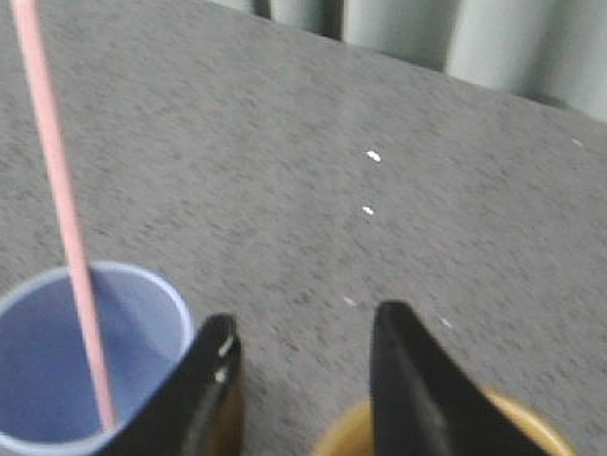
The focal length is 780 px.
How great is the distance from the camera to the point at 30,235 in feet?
1.494

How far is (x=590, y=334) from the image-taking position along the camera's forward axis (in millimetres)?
411

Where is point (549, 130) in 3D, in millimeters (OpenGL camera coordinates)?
(163, 65, -515)

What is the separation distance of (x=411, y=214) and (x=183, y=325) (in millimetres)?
215

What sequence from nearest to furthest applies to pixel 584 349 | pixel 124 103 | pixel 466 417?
pixel 466 417 < pixel 584 349 < pixel 124 103

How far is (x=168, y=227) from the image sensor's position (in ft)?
1.506

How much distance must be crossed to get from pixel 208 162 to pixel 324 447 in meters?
0.290

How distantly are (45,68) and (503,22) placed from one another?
1.123 feet

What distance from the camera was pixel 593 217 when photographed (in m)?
0.465

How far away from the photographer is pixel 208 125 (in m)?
0.517

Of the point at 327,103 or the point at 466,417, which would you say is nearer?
the point at 466,417

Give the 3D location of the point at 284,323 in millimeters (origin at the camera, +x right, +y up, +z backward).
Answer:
(-10, -50, -415)

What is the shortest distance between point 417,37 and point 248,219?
218 millimetres

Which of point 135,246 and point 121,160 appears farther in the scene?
point 121,160

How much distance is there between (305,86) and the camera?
0.544 metres

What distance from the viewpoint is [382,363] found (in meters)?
0.100

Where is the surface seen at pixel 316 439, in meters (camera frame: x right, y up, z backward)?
(0.006, -0.097, -0.373)

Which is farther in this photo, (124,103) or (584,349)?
(124,103)

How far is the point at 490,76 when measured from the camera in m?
0.545

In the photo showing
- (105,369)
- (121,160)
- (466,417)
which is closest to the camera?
(466,417)

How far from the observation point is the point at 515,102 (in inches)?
20.98

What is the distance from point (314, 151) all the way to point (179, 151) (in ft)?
0.286

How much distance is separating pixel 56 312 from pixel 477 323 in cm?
21.6
